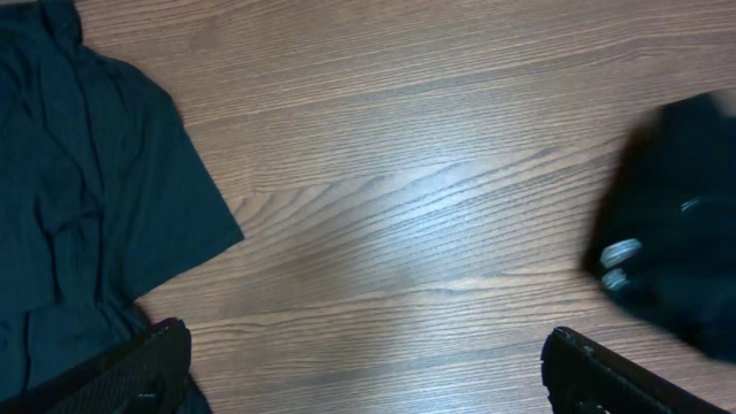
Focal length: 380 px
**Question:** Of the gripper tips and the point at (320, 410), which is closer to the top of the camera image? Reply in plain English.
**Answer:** The gripper tips are closer to the top edge than the point at (320, 410).

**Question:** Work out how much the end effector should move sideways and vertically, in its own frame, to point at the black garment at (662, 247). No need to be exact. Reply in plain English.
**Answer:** Shift 260 mm to the right and 104 mm down.

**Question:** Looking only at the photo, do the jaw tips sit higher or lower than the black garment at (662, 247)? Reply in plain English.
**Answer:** The jaw tips are lower in the photo.

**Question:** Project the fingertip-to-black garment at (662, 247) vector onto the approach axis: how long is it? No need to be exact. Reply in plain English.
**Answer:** Estimated 208 mm.

